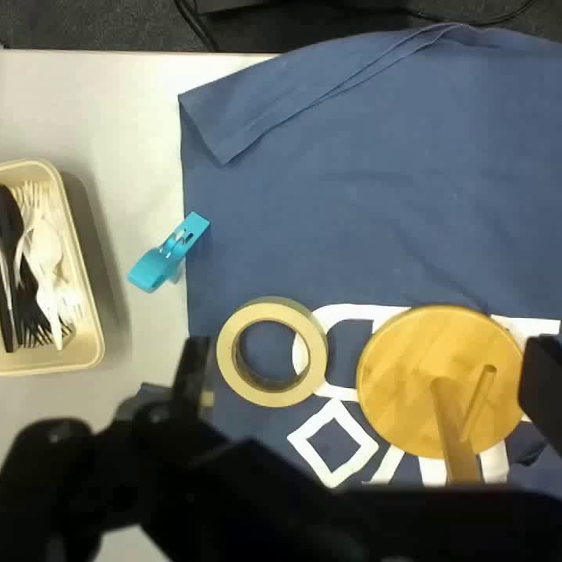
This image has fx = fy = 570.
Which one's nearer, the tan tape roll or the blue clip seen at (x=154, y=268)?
the blue clip

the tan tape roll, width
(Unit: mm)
~114 mm

